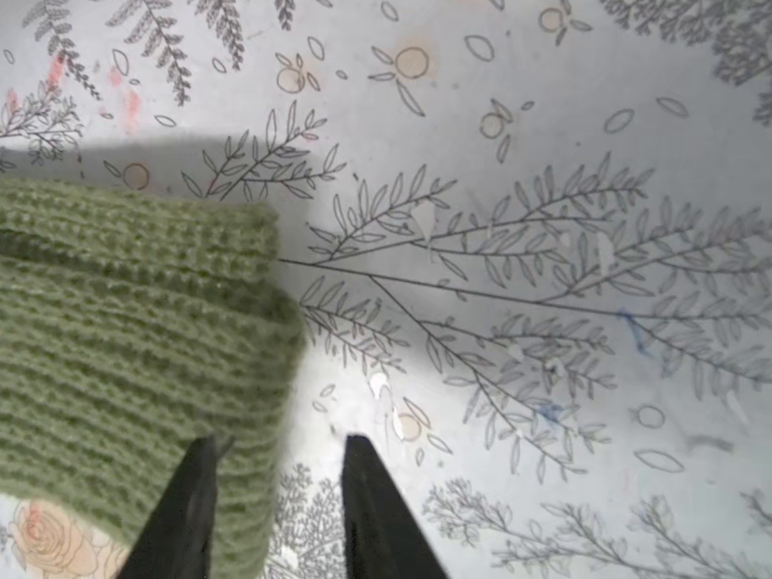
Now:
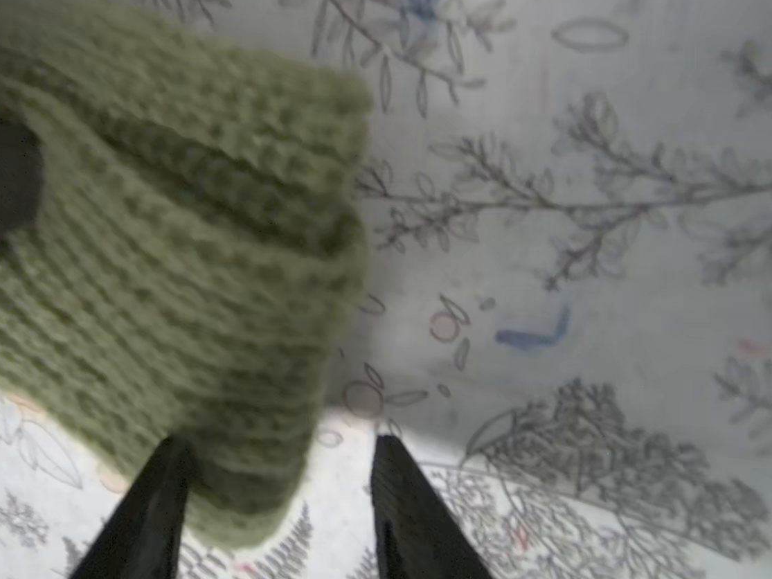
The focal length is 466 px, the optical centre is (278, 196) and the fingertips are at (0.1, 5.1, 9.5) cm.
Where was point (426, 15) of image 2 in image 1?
[550, 419]
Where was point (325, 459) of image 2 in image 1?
out of view
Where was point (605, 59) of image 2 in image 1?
[667, 477]
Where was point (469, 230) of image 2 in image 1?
[564, 567]
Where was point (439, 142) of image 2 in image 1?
[549, 502]
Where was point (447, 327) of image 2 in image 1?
out of view
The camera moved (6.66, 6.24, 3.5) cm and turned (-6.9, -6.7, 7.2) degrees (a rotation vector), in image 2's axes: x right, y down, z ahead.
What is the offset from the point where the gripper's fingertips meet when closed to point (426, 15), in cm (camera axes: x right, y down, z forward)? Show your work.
Match in image 1: (550, 419)
Lens distortion: small, but non-square pixels can throw off triangulation
Estimated depth ~ 8.7 cm
Right of the camera ~ 2.8 cm
Down from the camera ~ -3.2 cm
From the fingertips = (right, down, depth) - fingertips = (2.8, -3.2, 8.7) - (0.1, 5.1, 9.5) = (2.7, -8.3, -0.8) cm
Would closing now pinch that exact spot? no
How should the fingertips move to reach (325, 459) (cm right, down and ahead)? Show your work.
Match in image 1: out of view, so can't triangulate
Estimated depth ~ 11.4 cm
Right of the camera ~ 1.1 cm
Down from the camera ~ 6.0 cm
From the fingertips = (right, down, depth) - fingertips = (1.1, 6.0, 11.4) - (0.1, 5.1, 9.5) = (1.0, 0.9, 1.9) cm
Would closing now pinch that exact spot? maybe
